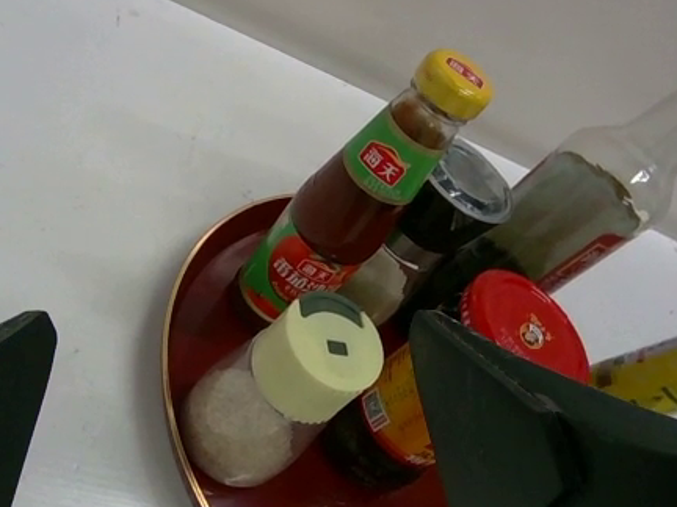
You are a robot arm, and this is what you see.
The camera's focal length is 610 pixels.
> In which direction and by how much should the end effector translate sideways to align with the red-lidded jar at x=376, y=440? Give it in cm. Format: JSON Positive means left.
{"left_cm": -7.1}
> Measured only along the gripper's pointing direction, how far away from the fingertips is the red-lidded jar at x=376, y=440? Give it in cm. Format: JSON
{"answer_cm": 4.4}
